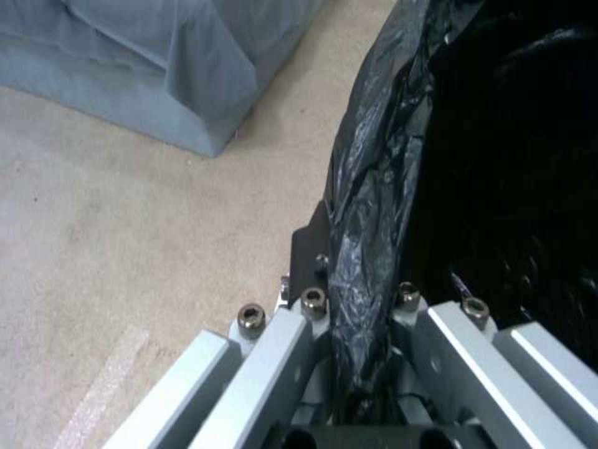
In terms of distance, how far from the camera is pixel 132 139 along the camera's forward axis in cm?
80.4

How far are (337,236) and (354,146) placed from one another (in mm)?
31

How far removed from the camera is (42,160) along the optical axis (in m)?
0.797

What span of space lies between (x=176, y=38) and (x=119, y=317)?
388 millimetres

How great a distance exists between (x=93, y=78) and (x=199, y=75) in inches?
14.68

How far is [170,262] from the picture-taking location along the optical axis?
0.598 metres

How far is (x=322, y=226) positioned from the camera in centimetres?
14.6

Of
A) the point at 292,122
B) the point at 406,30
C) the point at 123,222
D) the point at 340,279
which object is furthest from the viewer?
the point at 292,122

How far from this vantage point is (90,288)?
0.585 meters

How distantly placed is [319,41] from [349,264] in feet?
3.126

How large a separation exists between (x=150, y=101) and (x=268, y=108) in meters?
0.284

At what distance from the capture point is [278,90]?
0.846 m

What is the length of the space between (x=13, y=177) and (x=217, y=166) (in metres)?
0.546

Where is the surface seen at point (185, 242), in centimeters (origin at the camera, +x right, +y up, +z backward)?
(-23.3, -2.3, -61.8)

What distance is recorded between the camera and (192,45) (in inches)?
21.33

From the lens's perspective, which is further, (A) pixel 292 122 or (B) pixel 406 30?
(A) pixel 292 122

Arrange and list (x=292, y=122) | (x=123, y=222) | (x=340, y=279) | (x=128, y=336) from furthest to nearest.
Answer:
1. (x=292, y=122)
2. (x=123, y=222)
3. (x=128, y=336)
4. (x=340, y=279)

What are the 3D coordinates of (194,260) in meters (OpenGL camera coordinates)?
(-0.205, -0.047, -0.594)

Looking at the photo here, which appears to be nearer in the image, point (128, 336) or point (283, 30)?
point (128, 336)

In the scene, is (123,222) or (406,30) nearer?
(406,30)

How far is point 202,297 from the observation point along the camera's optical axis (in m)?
0.551

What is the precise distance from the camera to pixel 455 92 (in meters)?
0.168

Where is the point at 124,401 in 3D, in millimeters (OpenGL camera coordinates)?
(-273, -202, -470)
